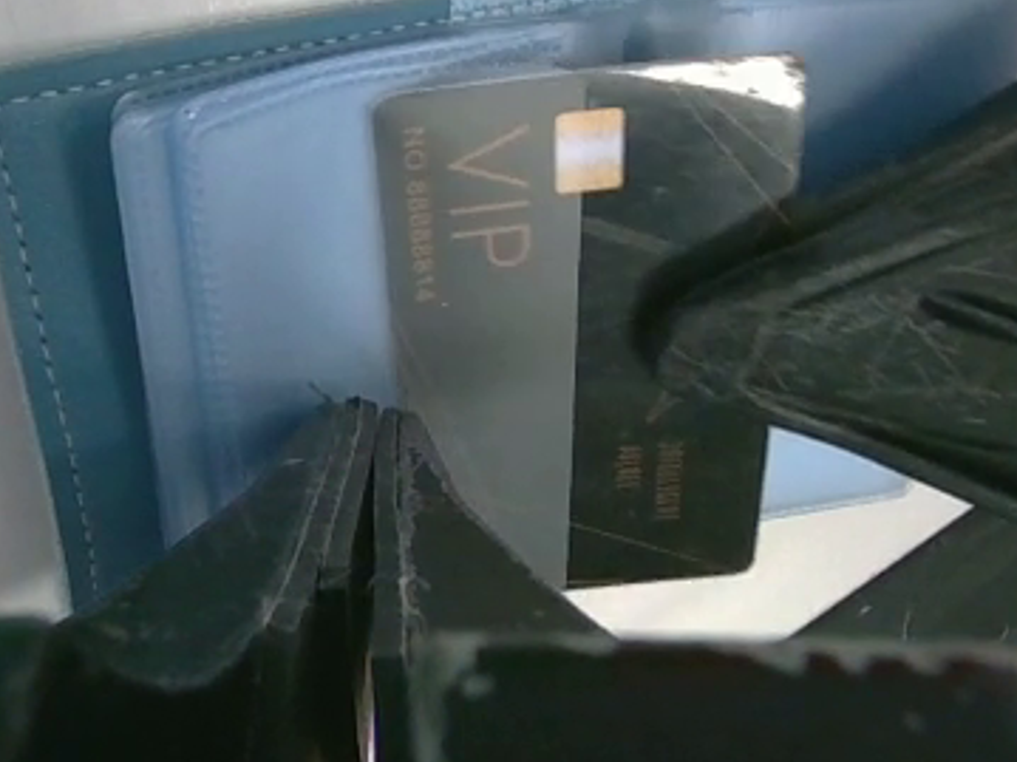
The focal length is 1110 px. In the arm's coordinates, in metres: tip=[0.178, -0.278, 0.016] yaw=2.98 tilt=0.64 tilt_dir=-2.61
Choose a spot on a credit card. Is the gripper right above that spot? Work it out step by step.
Credit card: pixel (610, 307)
Going straight down, the gripper lands at: (345, 388)
Error right in the picture ≈ 0.032 m
Error up in the picture ≈ 0.012 m
Picture right, in the arm's axes = (cos(yaw), sin(yaw)) = (cos(2.98), sin(2.98)) = (-0.987, 0.161)
Picture up, in the arm's axes = (-sin(yaw), cos(yaw)) = (-0.161, -0.987)
Move = error right * picture right + error up * picture up = 0.032 * (-0.987, 0.161) + 0.012 * (-0.161, -0.987) = (-0.034, -0.007) m
Target = tip + move = (0.178, -0.278) + (-0.034, -0.007) = (0.144, -0.285) m
Distance to move = sqrt((-0.034)^2 + (-0.007)^2) = 0.035 m
Lined up (within 0.02 m)? 0.035 >= 0.02, so no
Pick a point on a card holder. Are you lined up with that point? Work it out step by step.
Card holder: pixel (55, 262)
Going straight down, the gripper lands at: (345, 388)
Error right in the picture ≈ -0.037 m
Error up in the picture ≈ 0.030 m
Picture right, in the arm's axes = (cos(yaw), sin(yaw)) = (cos(2.98), sin(2.98)) = (-0.987, 0.161)
Picture up, in the arm's axes = (-sin(yaw), cos(yaw)) = (-0.161, -0.987)
Move = error right * picture right + error up * picture up = -0.037 * (-0.987, 0.161) + 0.030 * (-0.161, -0.987) = (0.032, -0.036) m
Target = tip + move = (0.178, -0.278) + (0.032, -0.036) = (0.210, -0.314) m
Distance to move = sqrt(0.032^2 + (-0.036)^2) = 0.048 m
Lined up (within 0.02 m)? 0.048 >= 0.02, so no
